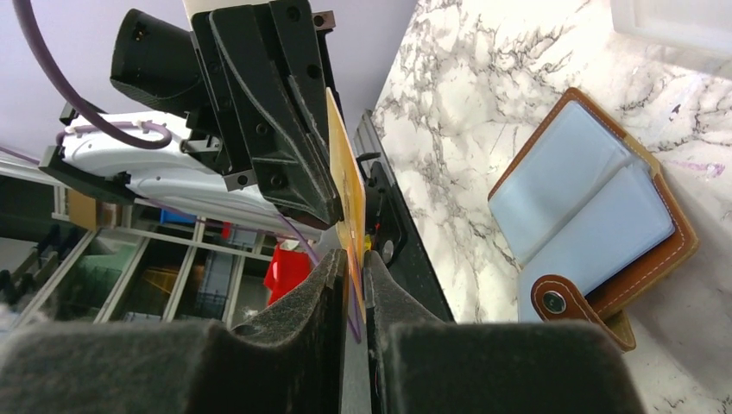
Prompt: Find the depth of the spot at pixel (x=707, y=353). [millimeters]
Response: roughly 152 mm

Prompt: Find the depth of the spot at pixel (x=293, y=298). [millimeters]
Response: roughly 93 mm

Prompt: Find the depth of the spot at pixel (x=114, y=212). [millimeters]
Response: roughly 2328 mm

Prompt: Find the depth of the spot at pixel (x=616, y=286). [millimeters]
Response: roughly 161 mm

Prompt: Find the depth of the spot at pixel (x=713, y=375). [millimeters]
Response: roughly 149 mm

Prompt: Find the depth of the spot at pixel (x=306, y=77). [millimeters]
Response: roughly 189 mm

